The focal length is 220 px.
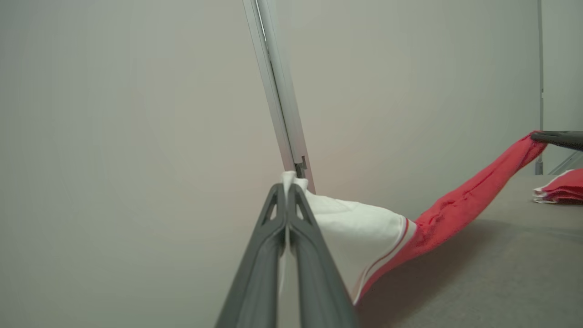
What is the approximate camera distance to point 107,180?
414 millimetres

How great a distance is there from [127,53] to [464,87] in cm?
97.3

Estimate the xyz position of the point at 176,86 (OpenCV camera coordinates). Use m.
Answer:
(-0.232, -0.180, 0.441)

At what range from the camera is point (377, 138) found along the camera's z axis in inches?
25.12

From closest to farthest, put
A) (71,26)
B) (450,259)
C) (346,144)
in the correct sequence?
(450,259) → (71,26) → (346,144)

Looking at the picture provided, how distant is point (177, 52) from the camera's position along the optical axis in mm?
433

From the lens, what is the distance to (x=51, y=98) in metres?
0.364

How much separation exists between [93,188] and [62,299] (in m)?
0.228

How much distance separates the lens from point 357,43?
0.570 meters

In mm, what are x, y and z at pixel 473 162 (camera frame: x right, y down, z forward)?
(693, -51, 828)

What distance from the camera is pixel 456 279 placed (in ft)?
0.868

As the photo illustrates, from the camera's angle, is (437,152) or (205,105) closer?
(205,105)

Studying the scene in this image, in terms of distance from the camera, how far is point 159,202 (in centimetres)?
45.4

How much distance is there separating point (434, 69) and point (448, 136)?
230mm

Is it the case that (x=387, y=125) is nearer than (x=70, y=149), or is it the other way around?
(x=70, y=149)

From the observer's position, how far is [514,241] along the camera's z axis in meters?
0.301

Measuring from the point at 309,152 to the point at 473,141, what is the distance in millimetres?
685
